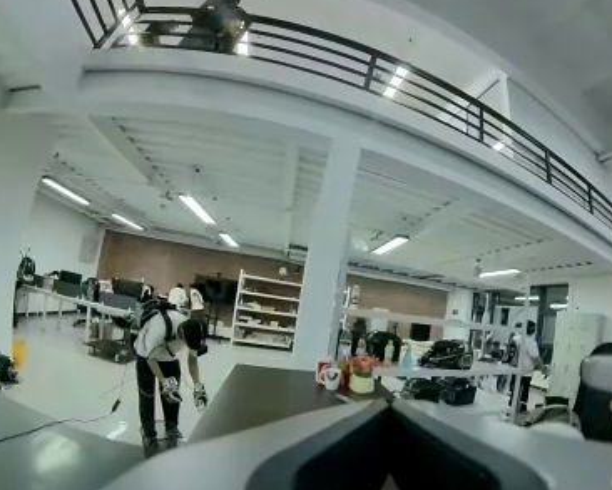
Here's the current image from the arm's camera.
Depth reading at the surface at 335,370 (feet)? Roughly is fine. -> 3 feet.
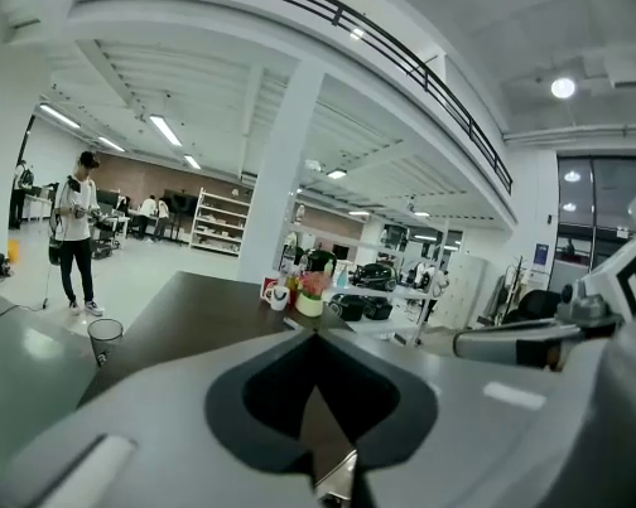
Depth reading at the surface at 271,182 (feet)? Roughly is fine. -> 3 feet.
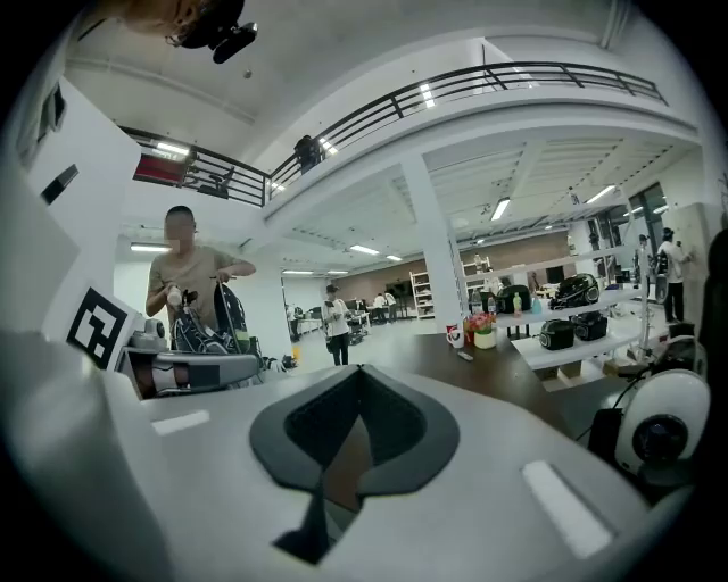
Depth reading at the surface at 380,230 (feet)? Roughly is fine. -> 12 feet.
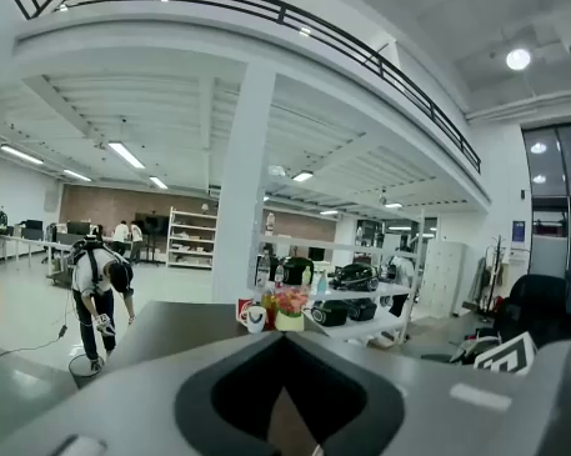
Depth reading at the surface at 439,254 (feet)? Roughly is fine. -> 12 feet.
